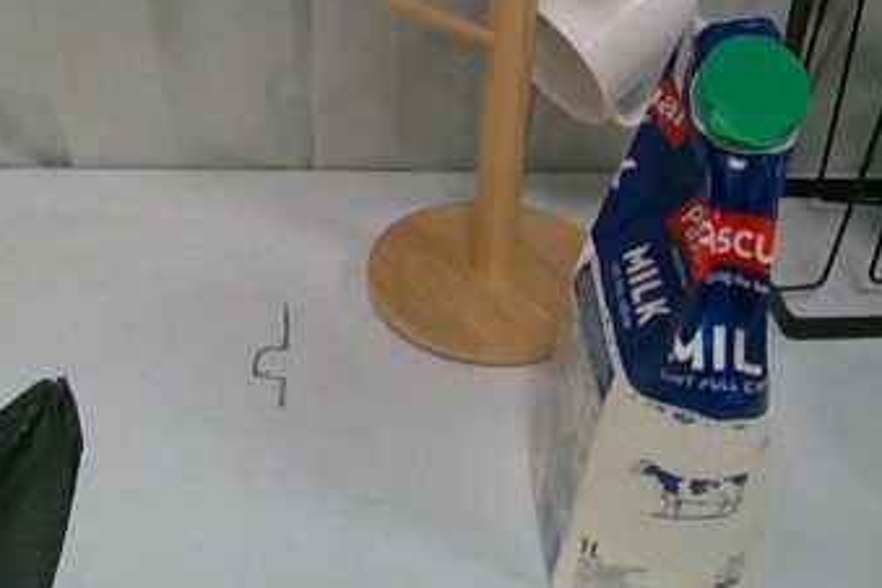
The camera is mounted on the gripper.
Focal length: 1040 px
<question>In a left-right flipped copy of this image, is the gripper to the right or left of the green cap near [750, 92]?</question>
<answer>right</answer>
<question>Should a hand pushing the cup near [617, 1] toward the gripper rest on its left side, camera's view?</question>
<answer>no</answer>
